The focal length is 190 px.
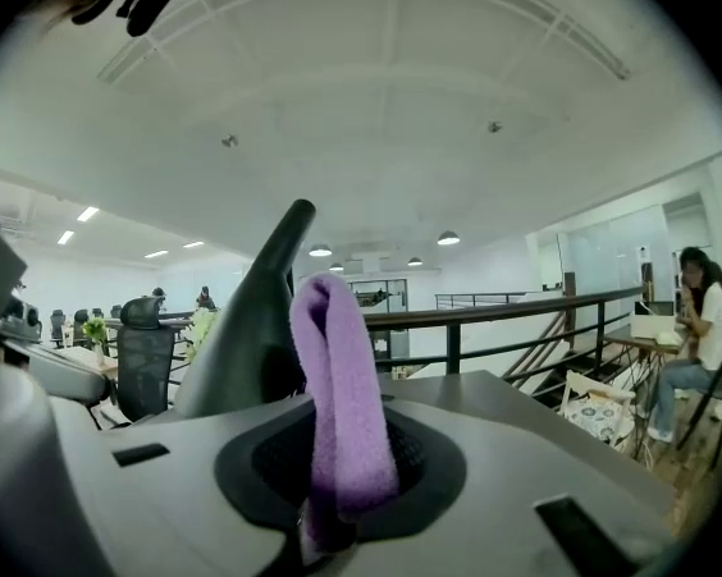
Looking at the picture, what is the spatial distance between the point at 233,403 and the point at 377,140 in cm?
340.6

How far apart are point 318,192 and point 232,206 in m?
1.659

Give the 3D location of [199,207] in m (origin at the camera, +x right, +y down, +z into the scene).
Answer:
(-2.414, -1.252, 2.224)

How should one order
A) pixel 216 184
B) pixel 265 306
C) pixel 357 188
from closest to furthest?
pixel 265 306 → pixel 216 184 → pixel 357 188

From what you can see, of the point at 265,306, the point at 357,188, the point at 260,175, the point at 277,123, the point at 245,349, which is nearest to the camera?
the point at 245,349

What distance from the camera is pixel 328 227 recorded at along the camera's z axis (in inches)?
198.40

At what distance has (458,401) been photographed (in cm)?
54.0

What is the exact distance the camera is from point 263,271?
7.95 inches

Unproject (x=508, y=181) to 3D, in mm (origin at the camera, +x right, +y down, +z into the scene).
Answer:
(2890, -2085, 3005)

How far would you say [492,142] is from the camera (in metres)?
2.446

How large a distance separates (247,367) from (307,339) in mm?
88

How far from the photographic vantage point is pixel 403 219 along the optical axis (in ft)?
16.643

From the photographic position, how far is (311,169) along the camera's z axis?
9.627 feet

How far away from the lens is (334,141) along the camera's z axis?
2.456 metres

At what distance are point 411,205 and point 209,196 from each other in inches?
164.08

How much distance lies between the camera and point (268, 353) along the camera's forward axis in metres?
0.152

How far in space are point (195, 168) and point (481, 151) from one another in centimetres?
444.7

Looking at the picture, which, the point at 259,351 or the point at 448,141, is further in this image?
the point at 448,141

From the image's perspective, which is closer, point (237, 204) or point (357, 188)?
point (237, 204)

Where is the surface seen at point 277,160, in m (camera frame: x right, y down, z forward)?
(-1.274, -2.022, 2.537)

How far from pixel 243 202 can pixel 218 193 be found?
0.652 metres

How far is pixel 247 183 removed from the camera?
2766 millimetres

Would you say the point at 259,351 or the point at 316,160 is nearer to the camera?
the point at 259,351
